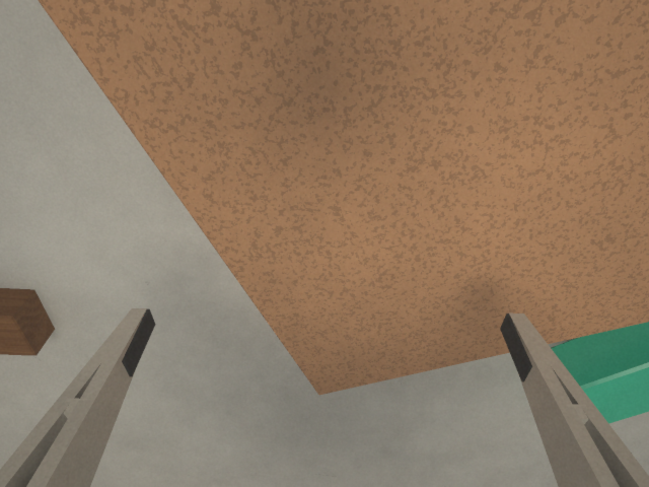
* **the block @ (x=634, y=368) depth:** 6in
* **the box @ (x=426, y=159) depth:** 4in
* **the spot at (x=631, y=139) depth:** 4in
